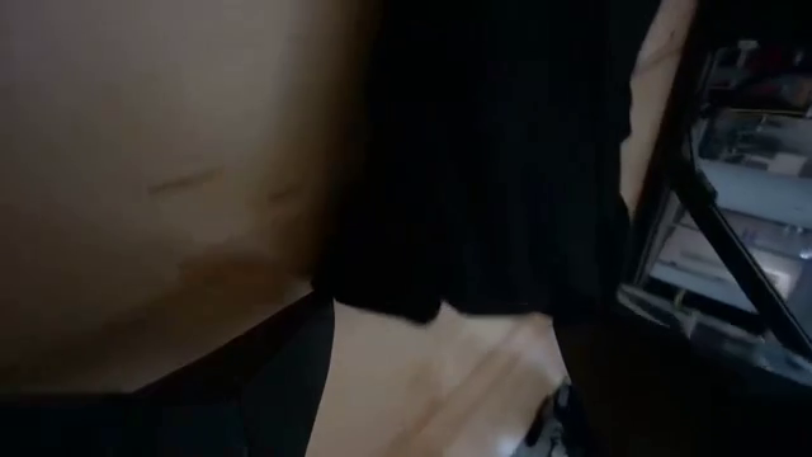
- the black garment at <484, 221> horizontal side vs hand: Right
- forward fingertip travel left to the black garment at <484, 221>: 15mm
